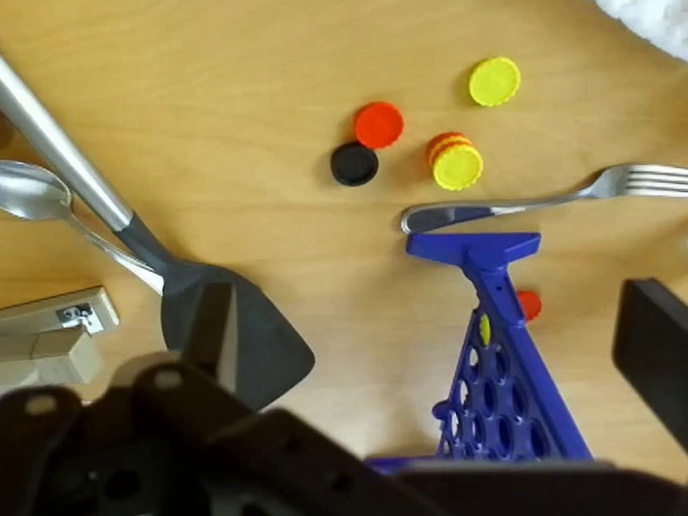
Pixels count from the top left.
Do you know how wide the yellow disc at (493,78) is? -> 33mm
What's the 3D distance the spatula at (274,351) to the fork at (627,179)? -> 284mm
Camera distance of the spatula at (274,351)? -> 523mm
